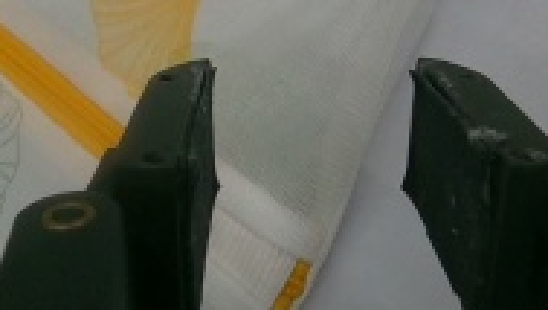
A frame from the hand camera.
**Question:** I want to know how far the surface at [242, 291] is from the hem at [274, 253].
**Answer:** 0.011 m

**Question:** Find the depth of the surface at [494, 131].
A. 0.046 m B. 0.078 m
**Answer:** B

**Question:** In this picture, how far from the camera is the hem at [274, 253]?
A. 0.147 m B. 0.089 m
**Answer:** A

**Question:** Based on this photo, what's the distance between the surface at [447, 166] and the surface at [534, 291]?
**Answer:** 0.019 m

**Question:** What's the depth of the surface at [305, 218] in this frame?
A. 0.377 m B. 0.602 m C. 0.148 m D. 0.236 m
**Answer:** C

